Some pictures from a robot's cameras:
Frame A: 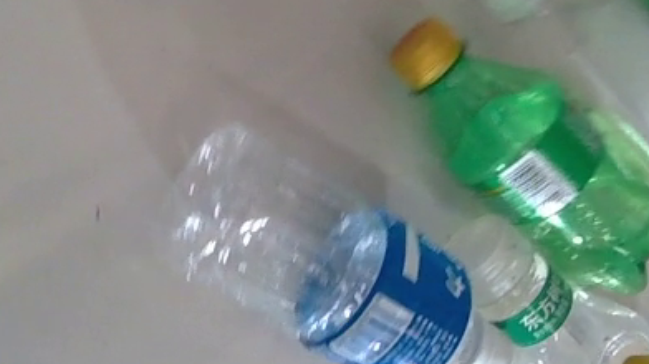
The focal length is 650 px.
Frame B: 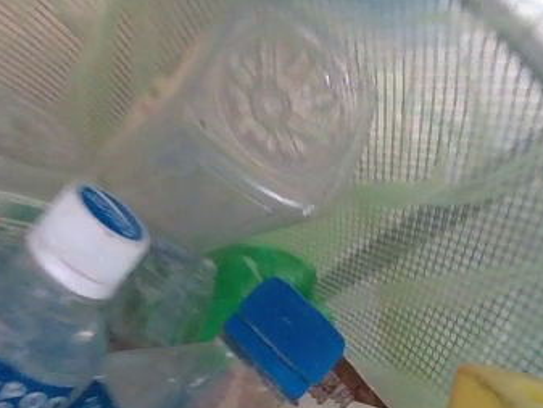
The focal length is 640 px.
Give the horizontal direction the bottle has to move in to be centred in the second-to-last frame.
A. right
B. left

B. left

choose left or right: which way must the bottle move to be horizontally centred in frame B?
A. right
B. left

A. right

